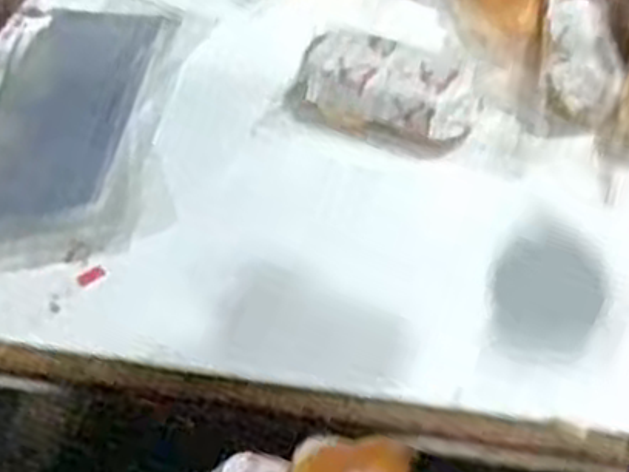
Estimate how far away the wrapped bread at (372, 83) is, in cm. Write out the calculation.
Edge pixels: (299, 67), (479, 109)
Actual size ≈ 14.0 cm
Size in pixels = √((479 − 299)² + (109 − 67)²) = 185 px
Focal length ≈ 1130 px
Depth = focal length × actual size ÷ size in pixels = 1130 × 14.0 ÷ 185 = 85.5 cm
